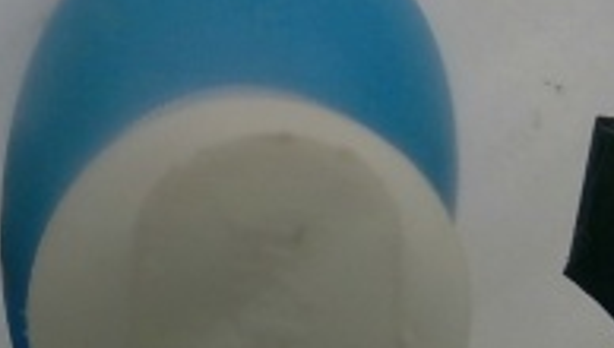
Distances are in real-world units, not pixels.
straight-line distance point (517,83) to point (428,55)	3.4 cm
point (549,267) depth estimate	26.5 cm
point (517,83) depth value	24.8 cm
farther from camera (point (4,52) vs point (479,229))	point (479,229)
